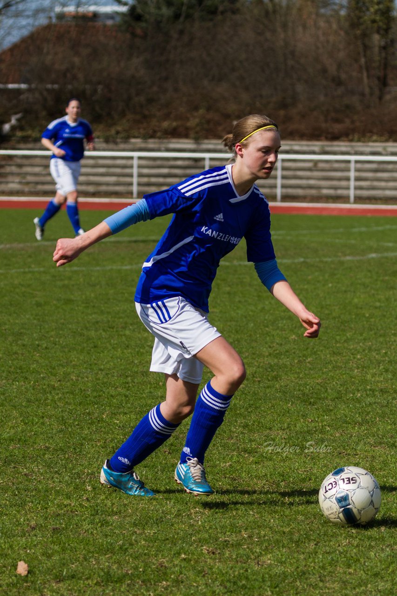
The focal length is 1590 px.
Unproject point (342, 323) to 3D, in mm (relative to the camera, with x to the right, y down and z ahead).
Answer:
(1386, 249, 15328)

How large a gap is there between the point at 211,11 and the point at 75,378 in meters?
62.2

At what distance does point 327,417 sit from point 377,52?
5523 cm

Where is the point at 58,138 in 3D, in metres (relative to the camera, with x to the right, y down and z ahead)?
(-2.36, -2.68, 26.80)

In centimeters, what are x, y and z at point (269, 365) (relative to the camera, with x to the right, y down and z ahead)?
(55, 52, 1233)

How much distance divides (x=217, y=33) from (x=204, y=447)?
6307 cm

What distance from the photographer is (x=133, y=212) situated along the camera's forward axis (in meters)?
6.90

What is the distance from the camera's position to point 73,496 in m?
7.30

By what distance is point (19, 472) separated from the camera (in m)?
7.88

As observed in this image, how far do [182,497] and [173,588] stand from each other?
1815mm

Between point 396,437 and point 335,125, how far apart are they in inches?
1976

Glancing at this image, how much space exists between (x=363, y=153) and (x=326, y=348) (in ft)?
131

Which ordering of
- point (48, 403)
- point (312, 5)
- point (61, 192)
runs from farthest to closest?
1. point (312, 5)
2. point (61, 192)
3. point (48, 403)

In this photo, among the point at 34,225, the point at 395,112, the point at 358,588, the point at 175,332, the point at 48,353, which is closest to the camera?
the point at 358,588

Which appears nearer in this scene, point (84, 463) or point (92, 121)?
point (84, 463)

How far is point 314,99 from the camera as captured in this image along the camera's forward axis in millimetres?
63594

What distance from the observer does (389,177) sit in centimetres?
4972

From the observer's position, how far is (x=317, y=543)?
6.36 m

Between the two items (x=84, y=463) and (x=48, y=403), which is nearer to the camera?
(x=84, y=463)

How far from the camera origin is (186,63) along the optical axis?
68.1 metres

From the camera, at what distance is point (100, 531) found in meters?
6.52

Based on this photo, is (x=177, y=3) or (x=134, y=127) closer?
(x=134, y=127)

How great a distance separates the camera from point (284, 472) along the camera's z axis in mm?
8023
